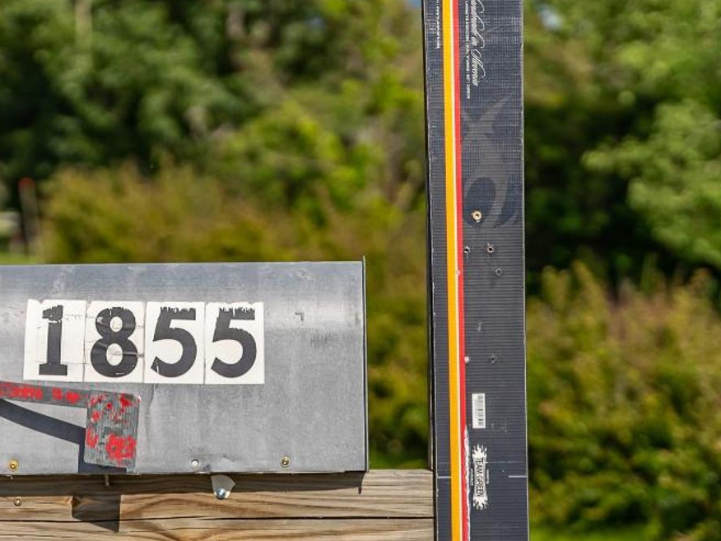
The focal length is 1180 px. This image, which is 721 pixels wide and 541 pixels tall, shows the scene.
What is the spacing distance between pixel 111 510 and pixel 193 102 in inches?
1057

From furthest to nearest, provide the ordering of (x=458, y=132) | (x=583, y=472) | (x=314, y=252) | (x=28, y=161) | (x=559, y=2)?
(x=28, y=161)
(x=559, y=2)
(x=314, y=252)
(x=583, y=472)
(x=458, y=132)

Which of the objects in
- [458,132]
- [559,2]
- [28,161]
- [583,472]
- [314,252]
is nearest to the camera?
[458,132]

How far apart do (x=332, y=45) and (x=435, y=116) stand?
27.7 metres

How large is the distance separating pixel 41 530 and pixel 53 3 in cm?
2795

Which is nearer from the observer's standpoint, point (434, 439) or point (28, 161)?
point (434, 439)

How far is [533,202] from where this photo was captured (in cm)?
1870

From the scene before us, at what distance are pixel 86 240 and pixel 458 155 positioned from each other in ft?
47.1

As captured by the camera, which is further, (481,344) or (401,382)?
(401,382)

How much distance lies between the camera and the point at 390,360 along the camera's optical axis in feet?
34.8

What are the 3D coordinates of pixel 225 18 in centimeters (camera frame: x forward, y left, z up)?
(3002, 350, 655)

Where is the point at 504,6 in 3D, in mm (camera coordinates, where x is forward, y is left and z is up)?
(2651, -323, 592)

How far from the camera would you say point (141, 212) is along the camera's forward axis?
15.3 metres

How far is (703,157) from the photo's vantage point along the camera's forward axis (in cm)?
1344

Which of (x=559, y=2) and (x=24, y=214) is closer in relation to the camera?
(x=559, y=2)

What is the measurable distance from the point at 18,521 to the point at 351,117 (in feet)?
60.0

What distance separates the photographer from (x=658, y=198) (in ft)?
44.0

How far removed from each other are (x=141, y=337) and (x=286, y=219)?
1196 cm

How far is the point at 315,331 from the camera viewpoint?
2580mm

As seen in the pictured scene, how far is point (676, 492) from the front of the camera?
27.0ft

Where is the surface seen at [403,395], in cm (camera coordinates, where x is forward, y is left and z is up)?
(1012, -35, -104)

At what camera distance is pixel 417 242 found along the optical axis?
11711 mm

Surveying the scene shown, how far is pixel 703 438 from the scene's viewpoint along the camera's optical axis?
25.0 ft
